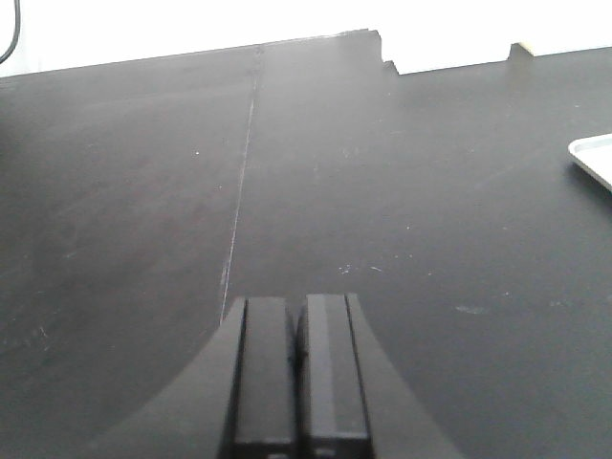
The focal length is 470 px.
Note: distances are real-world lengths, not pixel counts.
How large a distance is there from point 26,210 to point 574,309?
44.7 cm

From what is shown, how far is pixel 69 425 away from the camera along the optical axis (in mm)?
254

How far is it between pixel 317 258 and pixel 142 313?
0.407 ft

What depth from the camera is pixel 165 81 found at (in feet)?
2.23

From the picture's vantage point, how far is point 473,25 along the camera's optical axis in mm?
528

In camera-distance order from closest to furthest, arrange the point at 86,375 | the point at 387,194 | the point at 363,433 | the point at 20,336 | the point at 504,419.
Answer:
the point at 363,433 < the point at 504,419 < the point at 86,375 < the point at 20,336 < the point at 387,194

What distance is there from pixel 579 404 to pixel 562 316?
0.183 feet

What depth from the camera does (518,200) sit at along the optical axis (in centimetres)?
35.7

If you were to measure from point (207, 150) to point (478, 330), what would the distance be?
32.5cm

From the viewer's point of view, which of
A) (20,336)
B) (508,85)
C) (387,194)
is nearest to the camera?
(20,336)

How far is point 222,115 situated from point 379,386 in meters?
0.51

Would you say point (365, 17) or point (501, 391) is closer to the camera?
point (501, 391)

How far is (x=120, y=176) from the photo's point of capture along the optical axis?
1.546ft

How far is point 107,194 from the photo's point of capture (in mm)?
446

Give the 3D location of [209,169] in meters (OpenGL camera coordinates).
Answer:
(-0.084, 0.038, -0.459)

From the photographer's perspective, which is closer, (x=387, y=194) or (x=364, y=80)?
(x=387, y=194)

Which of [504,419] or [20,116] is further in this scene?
[20,116]

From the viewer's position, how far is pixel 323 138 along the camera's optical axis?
0.48 m

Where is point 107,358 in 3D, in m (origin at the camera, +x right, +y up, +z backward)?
(-0.114, -0.091, -0.288)

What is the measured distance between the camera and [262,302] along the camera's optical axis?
0.351ft

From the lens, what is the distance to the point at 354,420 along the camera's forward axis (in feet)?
0.24

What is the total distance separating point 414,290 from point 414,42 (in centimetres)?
35.8

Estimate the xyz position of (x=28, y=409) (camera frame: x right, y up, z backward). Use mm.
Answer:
(-150, -113, -265)
